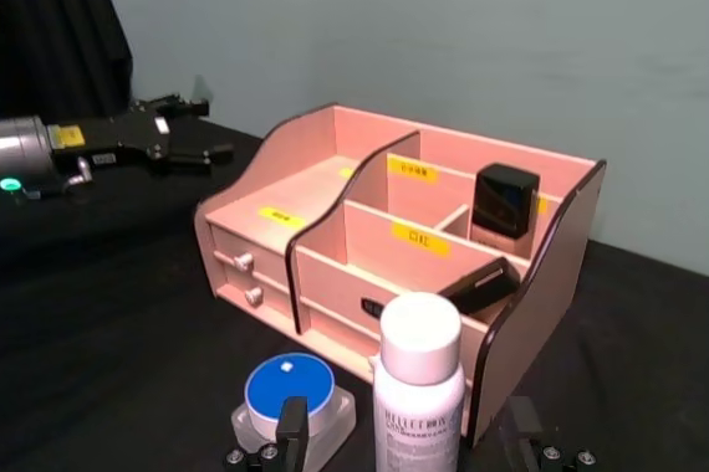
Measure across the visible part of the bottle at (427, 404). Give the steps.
Real size ≈ 4.1 cm
Endpoints: (373, 404), (463, 404)
Apparent size = 463 - 373 = 90 px
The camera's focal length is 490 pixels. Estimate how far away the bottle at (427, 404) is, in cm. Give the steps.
Depth = focal length × real size / apparent size = 490 × 4.1 / 90 = 22.3 cm
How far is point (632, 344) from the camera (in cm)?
39.6
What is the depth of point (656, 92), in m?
0.444
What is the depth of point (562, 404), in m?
0.346
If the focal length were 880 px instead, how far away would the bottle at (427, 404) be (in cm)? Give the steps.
Depth = focal length × real size / apparent size = 880 × 4.1 / 90 = 40.1 cm
